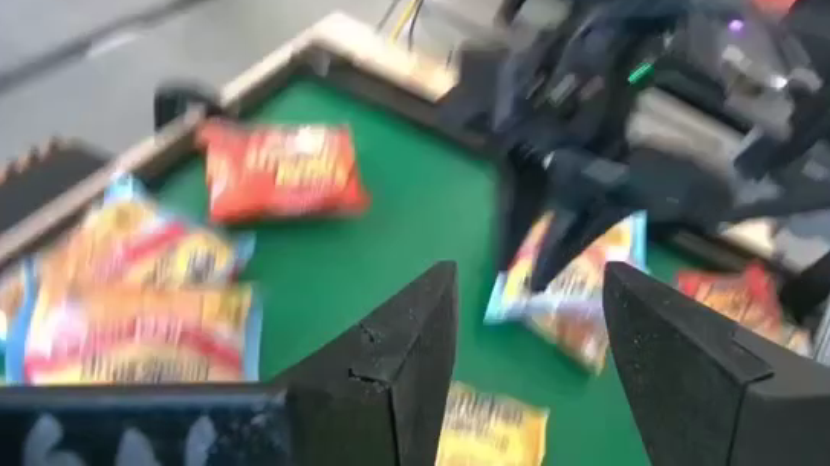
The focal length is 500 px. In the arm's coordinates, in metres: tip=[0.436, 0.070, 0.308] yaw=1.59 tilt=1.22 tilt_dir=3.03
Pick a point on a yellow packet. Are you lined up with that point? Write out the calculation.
Yellow packet: at (118, 335)
Spot straight below the gripper: below the picture
Gap right in the picture ≈ -0.160 m
Gap up in the picture ≈ 0.097 m
Picture right, in the arm's axes = (cos(yaw), sin(yaw)) = (cos(1.59), sin(1.59)) = (-0.019, 1.000)
Picture up, in the arm's axes = (-sin(yaw), cos(yaw)) = (-1.000, -0.019)
Move = gap right × picture right + gap up × picture up = -0.160 × (-0.019, 1.000) + 0.097 × (-1.000, -0.019) = (-0.094, -0.162) m
Goal = tip + move = (0.436, 0.070) + (-0.094, -0.162) = (0.342, -0.092) m
Length of the move = √((-0.094)² + (-0.162)²) = 0.187 m
Lined up (within 0.02 m)? 0.187 ≥ 0.02, so no
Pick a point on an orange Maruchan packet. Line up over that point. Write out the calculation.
Orange Maruchan packet: at (285, 174)
Spot straight below the gripper: below the picture
Gap right in the picture ≈ -0.118 m
Gap up in the picture ≈ 0.294 m
Picture right, in the arm's axes = (cos(yaw), sin(yaw)) = (cos(1.59), sin(1.59)) = (-0.019, 1.000)
Picture up, in the arm's axes = (-sin(yaw), cos(yaw)) = (-1.000, -0.019)
Move = gap right × picture right + gap up × picture up = -0.118 × (-0.019, 1.000) + 0.294 × (-1.000, -0.019) = (-0.292, -0.124) m
Goal = tip + move = (0.436, 0.070) + (-0.292, -0.124) = (0.144, -0.054) m
Length of the move = √((-0.292)² + (-0.124)²) = 0.317 m
Already lined up (within 0.02 m)? 0.317 ≥ 0.02, so no
